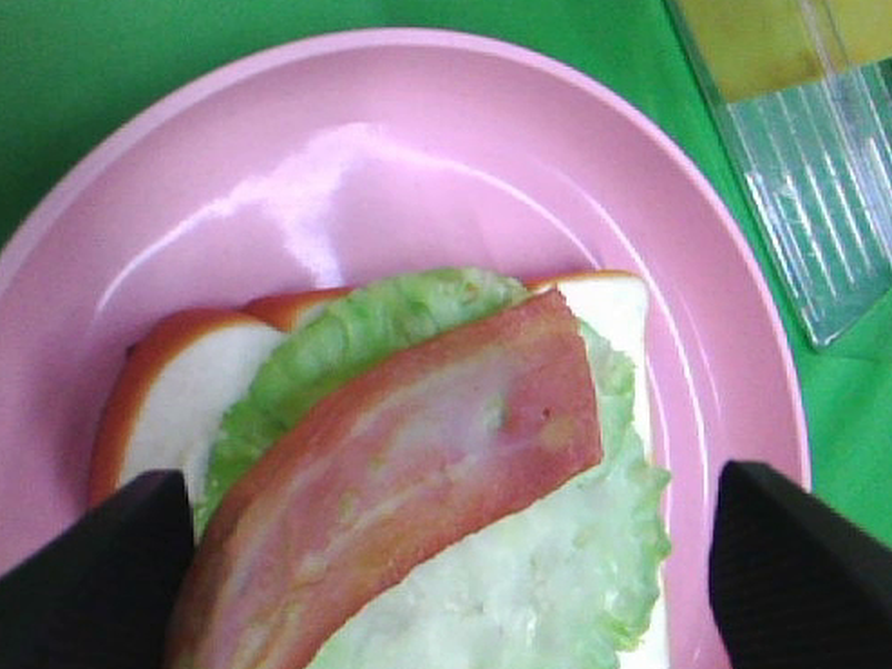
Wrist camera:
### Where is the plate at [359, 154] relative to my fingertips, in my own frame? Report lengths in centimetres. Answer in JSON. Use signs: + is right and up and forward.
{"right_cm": -2, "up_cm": 3, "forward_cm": 9}

